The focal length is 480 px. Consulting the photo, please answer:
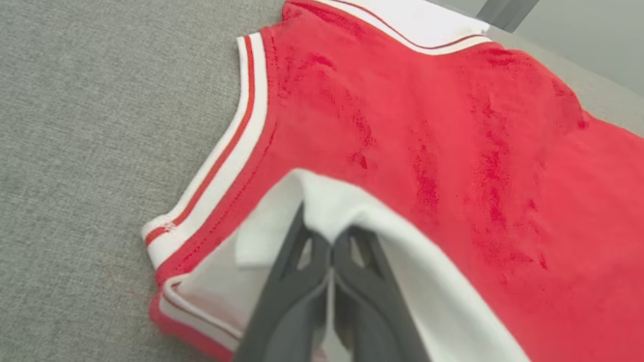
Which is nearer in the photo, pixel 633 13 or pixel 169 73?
pixel 169 73

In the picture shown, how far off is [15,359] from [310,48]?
0.698ft

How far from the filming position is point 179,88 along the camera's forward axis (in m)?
0.242

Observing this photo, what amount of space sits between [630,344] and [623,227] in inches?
3.21

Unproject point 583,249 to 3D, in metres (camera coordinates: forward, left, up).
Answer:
(0.274, -0.151, -0.040)

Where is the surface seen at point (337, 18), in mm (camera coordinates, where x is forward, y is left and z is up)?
(311, -10, 107)

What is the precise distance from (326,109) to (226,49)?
7.0cm

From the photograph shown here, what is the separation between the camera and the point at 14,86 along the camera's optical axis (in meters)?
0.209

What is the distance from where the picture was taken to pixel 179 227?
0.639 feet

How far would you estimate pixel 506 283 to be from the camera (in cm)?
23.9

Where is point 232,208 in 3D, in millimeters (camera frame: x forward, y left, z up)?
(206, 39, -12)

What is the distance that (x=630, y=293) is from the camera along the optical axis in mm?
274

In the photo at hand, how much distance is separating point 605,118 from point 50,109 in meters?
0.416

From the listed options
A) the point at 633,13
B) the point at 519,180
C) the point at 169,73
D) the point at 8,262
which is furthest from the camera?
the point at 633,13

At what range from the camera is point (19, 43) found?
0.737 feet

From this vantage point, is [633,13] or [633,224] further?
[633,13]

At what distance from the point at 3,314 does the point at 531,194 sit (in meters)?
0.266

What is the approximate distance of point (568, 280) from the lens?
0.840 ft

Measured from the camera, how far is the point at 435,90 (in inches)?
12.02

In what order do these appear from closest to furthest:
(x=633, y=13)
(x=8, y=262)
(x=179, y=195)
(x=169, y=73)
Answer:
(x=8, y=262) → (x=179, y=195) → (x=169, y=73) → (x=633, y=13)

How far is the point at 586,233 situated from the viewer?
0.933ft

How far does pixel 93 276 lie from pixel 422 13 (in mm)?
301

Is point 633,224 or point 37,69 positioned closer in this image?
point 37,69
